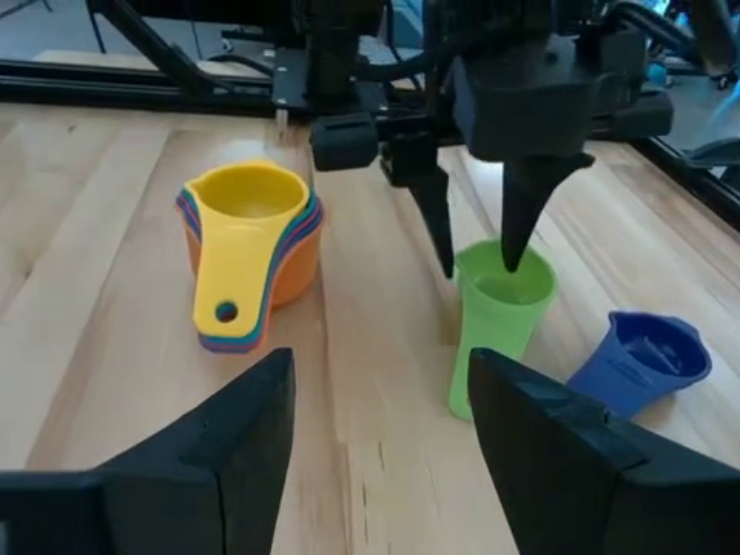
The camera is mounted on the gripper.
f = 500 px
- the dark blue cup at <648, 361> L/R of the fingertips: right
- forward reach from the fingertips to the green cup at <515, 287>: 20.1 centimetres
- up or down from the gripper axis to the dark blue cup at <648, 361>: down
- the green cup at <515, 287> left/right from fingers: right by 10.0 centimetres
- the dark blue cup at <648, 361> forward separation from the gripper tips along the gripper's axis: 16.6 centimetres
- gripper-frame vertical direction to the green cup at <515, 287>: down
